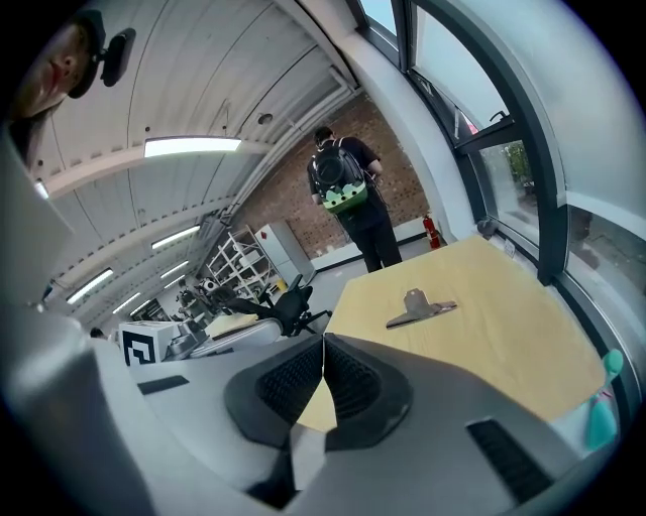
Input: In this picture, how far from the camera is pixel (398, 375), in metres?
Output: About 0.053 m.
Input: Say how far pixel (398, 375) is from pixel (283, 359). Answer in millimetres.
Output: The distance is about 56 mm.
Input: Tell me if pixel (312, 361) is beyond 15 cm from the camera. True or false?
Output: false
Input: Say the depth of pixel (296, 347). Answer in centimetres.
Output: Somewhere near 8.4 cm.
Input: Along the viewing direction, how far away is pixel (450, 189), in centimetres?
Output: Looks like 102.9 cm.
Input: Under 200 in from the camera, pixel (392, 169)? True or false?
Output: true
